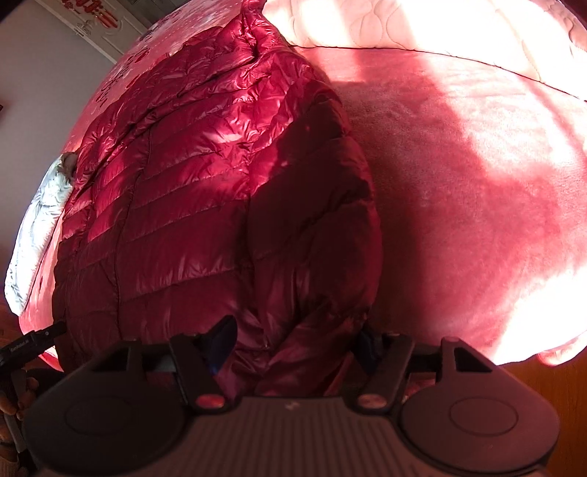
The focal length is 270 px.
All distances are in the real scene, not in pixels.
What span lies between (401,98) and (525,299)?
0.183 meters

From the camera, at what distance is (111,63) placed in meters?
1.607

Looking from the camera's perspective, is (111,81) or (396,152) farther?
(111,81)

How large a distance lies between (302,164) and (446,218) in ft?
0.320

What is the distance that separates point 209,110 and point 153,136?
0.090 metres

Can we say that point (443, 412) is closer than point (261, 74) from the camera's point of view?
Yes

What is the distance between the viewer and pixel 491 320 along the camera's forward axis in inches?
4.84

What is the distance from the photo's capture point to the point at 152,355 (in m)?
0.077

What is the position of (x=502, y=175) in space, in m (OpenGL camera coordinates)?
(0.141, 0.055, -0.141)

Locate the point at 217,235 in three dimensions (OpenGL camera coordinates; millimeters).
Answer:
(-56, 15, -196)

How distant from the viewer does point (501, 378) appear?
53 mm

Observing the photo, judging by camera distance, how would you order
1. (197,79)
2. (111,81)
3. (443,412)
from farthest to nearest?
(111,81) > (197,79) > (443,412)

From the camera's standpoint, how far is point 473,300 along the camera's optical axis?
0.429ft

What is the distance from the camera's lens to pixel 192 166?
0.239m

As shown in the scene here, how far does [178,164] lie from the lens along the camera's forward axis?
9.85 inches

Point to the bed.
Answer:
[477, 206]

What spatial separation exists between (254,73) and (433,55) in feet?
0.606

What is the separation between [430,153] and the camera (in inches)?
6.60
